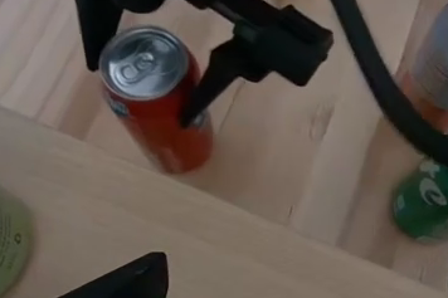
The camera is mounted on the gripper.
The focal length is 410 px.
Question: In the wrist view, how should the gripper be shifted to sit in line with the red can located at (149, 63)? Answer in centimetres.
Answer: left by 8.8 / up by 5.1

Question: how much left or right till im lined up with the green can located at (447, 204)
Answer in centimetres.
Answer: right by 10.0

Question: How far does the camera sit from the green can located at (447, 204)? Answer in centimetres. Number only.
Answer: 26.2

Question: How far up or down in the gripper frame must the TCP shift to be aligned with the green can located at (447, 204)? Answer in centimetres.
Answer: down by 3.5

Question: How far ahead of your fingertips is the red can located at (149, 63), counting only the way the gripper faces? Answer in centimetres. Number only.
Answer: 16.4

